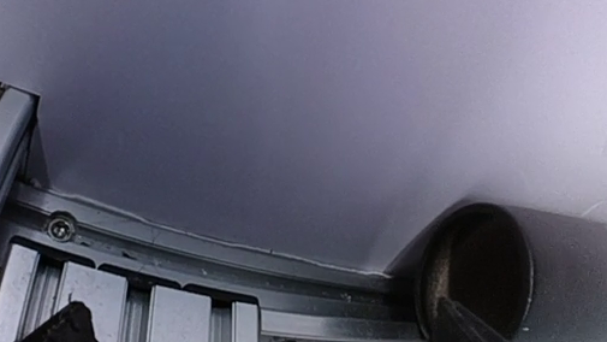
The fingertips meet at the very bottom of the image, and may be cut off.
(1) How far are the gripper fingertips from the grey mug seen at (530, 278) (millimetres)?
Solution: Roughly 104 millimetres
